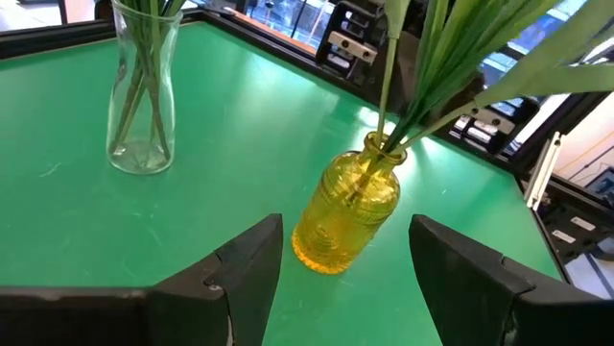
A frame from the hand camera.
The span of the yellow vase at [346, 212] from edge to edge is 2.2 inches.
